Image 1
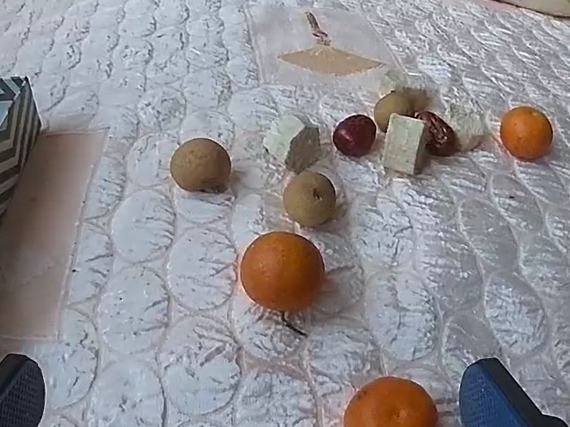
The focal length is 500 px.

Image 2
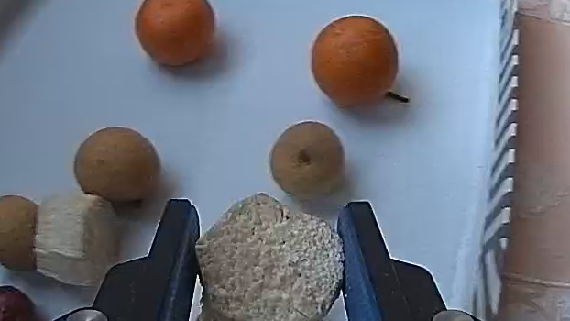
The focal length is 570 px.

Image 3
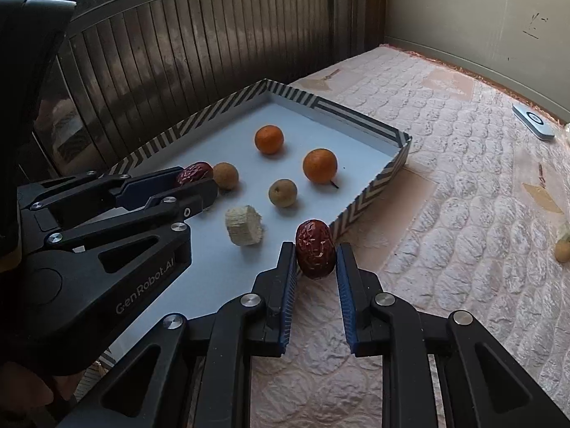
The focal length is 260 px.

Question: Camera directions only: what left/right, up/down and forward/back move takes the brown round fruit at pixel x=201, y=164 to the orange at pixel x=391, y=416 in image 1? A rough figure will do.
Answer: Right 7 centimetres, down 9 centimetres, back 8 centimetres

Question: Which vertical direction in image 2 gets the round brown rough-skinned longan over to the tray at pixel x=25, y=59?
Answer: Up

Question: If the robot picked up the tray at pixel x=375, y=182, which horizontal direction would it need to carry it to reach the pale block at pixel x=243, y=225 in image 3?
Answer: Left

